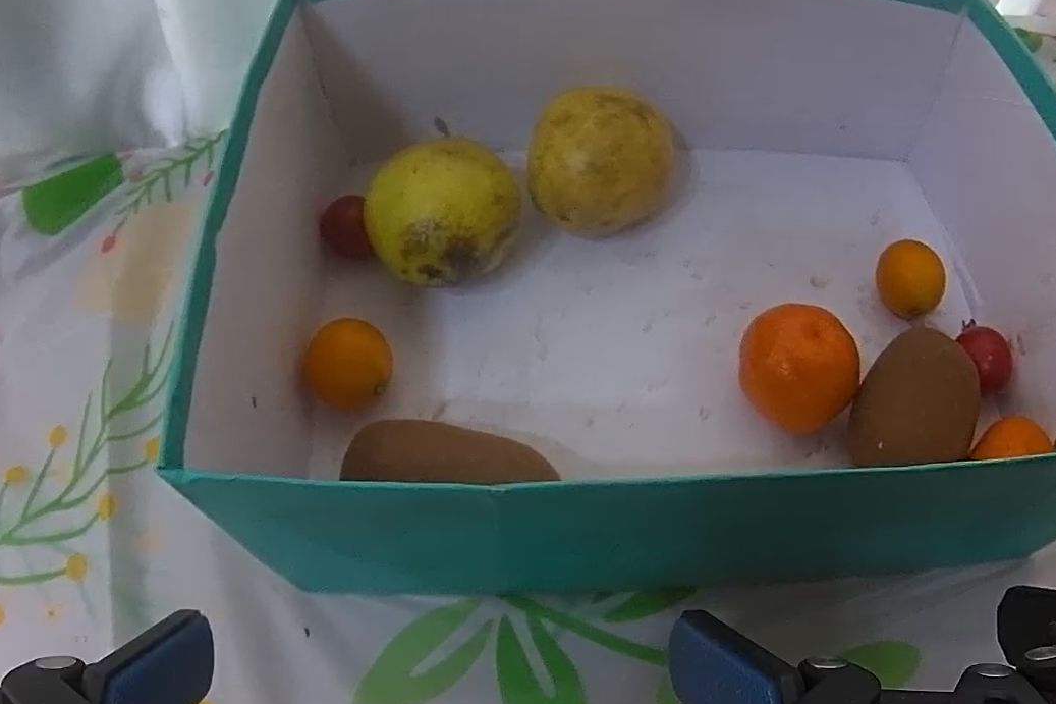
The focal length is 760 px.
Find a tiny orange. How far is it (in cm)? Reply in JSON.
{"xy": [347, 364], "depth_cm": 26.5}
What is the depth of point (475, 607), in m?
0.25
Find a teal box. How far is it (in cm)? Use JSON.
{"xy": [641, 537], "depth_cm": 18.4}
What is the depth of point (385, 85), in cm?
30.0
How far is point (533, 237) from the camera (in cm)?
31.1
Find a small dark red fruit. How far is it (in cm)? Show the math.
Location: (347, 226)
Edge pixels: (337, 198), (349, 260)
Size in the image = √((349 - 337)² + (260 - 198)²) = 63 px
Actual size ≈ 2.7 cm
Distance = focal length × actual size / size in the image = 760 × 2.7 / 63 = 32.6 cm
